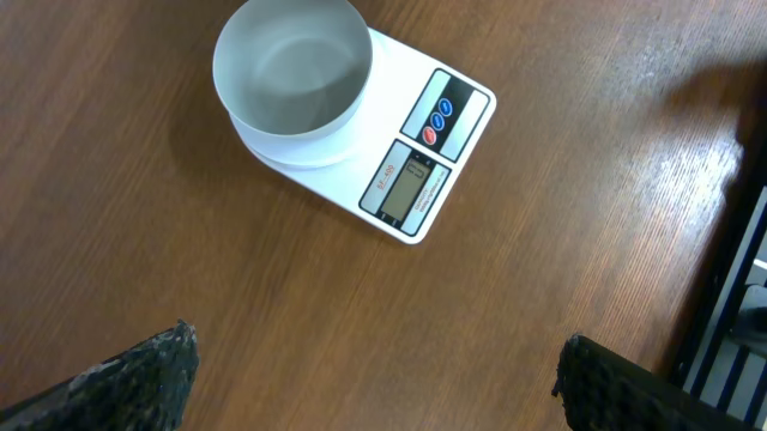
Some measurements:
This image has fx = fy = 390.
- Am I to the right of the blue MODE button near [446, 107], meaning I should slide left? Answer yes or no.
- no
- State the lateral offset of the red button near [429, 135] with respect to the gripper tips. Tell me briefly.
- Maybe 39mm to the right.
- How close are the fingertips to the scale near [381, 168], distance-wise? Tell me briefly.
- I'd put it at 248mm.
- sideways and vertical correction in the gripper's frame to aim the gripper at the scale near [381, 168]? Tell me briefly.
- Shift 2mm to the left and 37mm down.
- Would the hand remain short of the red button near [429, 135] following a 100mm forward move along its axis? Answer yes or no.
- yes
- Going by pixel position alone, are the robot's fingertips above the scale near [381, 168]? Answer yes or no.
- No.
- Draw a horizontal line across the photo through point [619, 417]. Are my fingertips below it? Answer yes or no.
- No.
